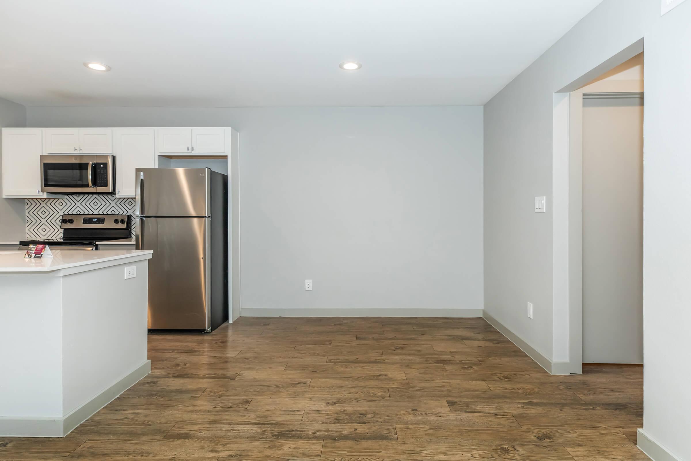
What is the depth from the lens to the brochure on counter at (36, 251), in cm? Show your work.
Opposite edges: (24, 256), (52, 255)
Actual span across the view ≈ 16.2 cm
Span in the image = √((52 − 24)² + (256 − 255)²) = 28 px
Focal length ≈ 420 px
Distance = focal length × actual span ÷ span in the image = 420 × 16.2 ÷ 28 = 243.0 cm
